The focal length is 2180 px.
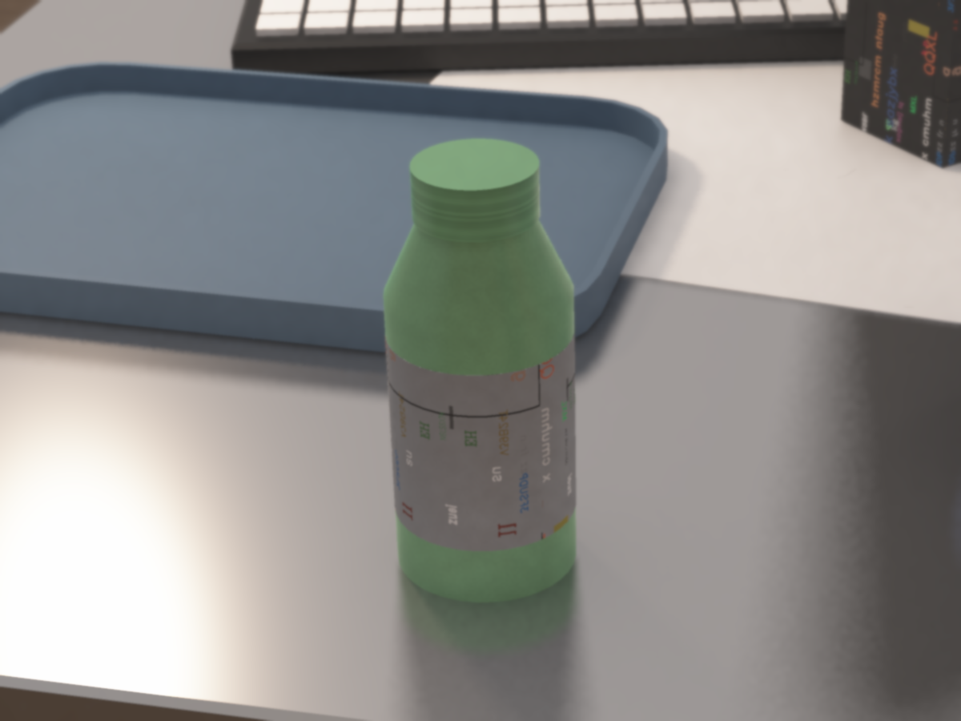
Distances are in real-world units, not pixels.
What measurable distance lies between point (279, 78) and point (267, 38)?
41 millimetres

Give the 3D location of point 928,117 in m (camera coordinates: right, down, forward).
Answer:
(0.155, -0.084, 0.753)

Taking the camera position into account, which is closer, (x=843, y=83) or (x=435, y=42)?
(x=843, y=83)

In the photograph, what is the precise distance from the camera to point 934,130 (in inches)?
29.62

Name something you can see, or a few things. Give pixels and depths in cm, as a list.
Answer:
- bottle [481, 380]: 50.4 cm

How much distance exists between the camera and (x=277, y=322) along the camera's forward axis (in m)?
0.654

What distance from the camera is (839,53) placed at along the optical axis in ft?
2.776

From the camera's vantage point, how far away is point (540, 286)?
0.504 meters

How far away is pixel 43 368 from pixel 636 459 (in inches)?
7.19

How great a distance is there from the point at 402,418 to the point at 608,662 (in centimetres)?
7.6

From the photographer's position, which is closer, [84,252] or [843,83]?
[84,252]

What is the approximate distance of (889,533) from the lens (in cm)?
55.6

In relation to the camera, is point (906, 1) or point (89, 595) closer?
point (89, 595)

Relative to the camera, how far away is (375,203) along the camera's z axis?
2.414ft

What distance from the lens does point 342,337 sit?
65.0 centimetres

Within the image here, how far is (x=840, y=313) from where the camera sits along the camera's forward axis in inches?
26.12

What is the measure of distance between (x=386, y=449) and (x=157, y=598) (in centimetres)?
8.8

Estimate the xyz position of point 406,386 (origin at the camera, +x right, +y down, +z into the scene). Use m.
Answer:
(-0.018, 0.006, 0.515)
